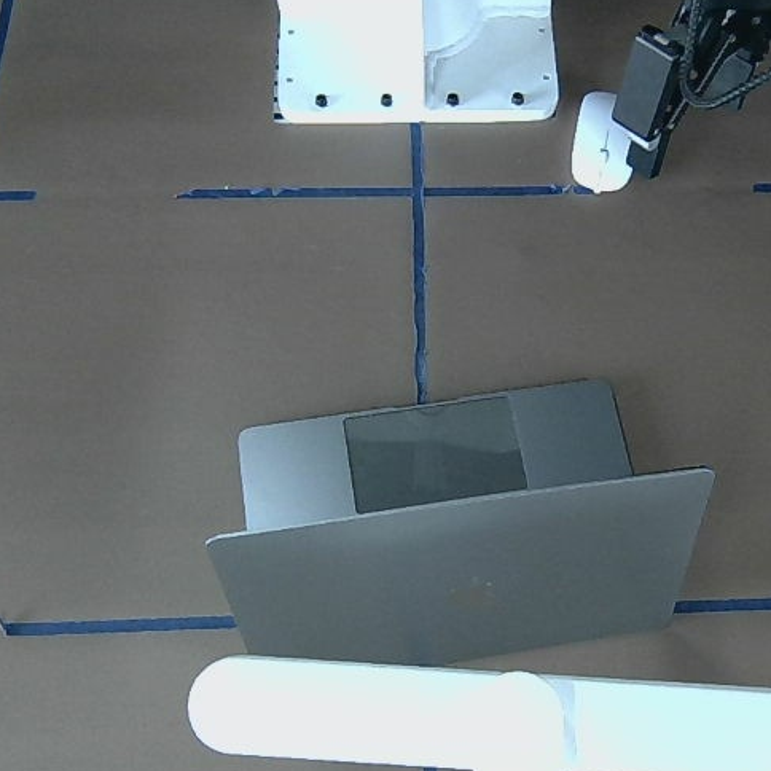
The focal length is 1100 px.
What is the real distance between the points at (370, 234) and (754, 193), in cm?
35.6
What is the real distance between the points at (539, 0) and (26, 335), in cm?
57.3
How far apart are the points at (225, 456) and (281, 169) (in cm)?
29.4
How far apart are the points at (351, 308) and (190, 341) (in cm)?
13.8
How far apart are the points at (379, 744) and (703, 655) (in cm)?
42.4
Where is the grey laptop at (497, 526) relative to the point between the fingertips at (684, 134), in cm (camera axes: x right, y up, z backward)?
-11.9, -24.8, 3.5
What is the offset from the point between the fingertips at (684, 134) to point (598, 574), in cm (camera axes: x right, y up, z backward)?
-5.1, -28.3, -3.9
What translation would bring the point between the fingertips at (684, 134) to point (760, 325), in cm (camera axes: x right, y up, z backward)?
11.0, -8.4, -26.0
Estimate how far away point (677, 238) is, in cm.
99.3
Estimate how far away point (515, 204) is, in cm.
100.1
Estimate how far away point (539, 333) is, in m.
0.943
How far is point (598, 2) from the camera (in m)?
1.103
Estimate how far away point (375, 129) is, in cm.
101.9
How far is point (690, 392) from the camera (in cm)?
92.5
